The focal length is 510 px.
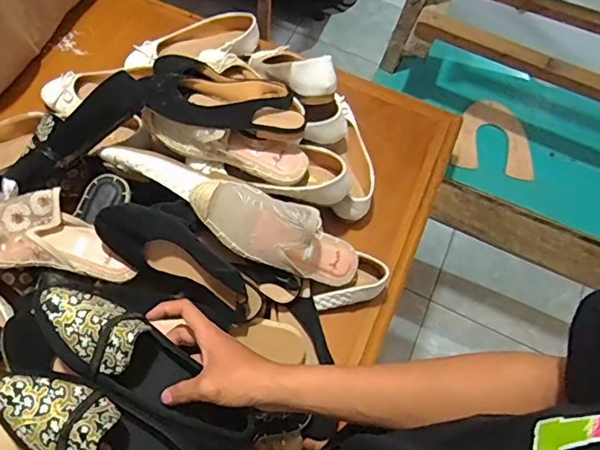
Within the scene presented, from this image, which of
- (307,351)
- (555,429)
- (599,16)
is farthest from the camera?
(599,16)

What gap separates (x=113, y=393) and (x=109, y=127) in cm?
36.0

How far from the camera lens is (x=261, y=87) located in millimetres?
739

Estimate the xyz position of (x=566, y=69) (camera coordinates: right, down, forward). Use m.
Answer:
(0.424, -0.255, 0.909)

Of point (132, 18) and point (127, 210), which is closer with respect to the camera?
point (127, 210)

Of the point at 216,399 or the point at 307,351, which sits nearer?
the point at 216,399

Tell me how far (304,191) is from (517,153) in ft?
1.873

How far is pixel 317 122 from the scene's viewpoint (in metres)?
0.799

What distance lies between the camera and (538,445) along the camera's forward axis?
0.966 ft

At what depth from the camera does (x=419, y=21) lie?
0.954 meters

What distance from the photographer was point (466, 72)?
1.171 meters

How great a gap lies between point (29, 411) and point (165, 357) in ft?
0.485

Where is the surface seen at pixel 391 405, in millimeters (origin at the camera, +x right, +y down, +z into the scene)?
(77, 159, 475)

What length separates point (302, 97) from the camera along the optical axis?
783 mm

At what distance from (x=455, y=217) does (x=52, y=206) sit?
1.091 metres

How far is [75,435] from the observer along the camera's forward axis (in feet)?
1.433

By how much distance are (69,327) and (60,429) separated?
0.097 meters

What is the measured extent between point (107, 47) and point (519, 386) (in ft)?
2.757

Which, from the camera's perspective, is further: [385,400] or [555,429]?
[385,400]

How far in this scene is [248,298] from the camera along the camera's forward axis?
64.3cm

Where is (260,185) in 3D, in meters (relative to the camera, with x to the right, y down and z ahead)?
(-0.059, -0.057, 0.728)

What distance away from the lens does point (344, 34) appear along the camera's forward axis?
200.4 cm

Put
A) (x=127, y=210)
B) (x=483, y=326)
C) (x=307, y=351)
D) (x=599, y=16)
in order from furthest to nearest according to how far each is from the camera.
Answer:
(x=483, y=326) → (x=599, y=16) → (x=307, y=351) → (x=127, y=210)
